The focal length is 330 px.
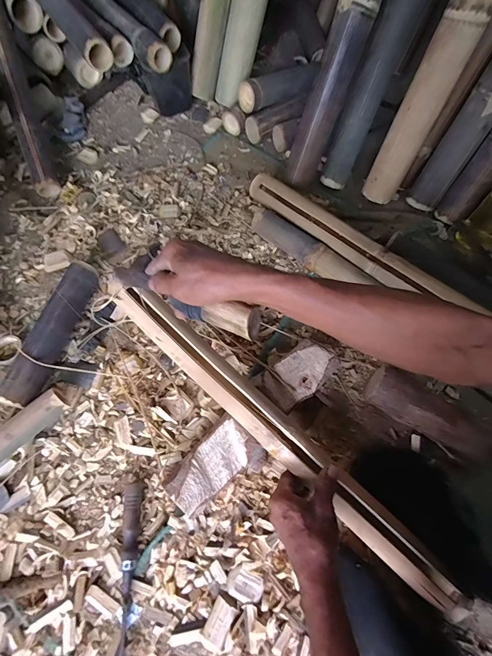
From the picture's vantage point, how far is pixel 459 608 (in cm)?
42.1

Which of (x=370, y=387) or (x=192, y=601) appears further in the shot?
(x=370, y=387)

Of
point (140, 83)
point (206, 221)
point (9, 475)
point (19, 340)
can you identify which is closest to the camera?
point (9, 475)

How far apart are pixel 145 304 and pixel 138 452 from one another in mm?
237

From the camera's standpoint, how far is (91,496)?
20.08 inches

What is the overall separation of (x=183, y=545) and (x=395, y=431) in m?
0.372

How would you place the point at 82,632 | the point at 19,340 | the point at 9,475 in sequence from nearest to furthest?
the point at 82,632 → the point at 9,475 → the point at 19,340

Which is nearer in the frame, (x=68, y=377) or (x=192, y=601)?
(x=192, y=601)

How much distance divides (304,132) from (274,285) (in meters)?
0.482

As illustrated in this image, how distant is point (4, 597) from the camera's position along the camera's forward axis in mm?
443

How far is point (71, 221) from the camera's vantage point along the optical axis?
70.7 centimetres

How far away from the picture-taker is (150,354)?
0.593 metres

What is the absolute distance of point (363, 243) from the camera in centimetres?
60.6

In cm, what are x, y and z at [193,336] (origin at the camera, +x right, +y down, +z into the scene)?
(-7.9, 1.2, 49.7)

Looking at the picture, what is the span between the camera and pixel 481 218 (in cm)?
67.1

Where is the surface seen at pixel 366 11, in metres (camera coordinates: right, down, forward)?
(0.192, -0.504, 0.528)

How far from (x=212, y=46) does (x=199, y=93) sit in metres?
0.099

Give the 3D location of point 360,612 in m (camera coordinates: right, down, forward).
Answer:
(0.144, 0.357, 0.417)

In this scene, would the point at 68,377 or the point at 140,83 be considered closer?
the point at 68,377

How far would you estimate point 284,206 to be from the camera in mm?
671

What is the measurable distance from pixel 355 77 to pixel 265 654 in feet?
2.968

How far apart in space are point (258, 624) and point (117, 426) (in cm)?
33.9

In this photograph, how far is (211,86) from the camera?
81.1 centimetres
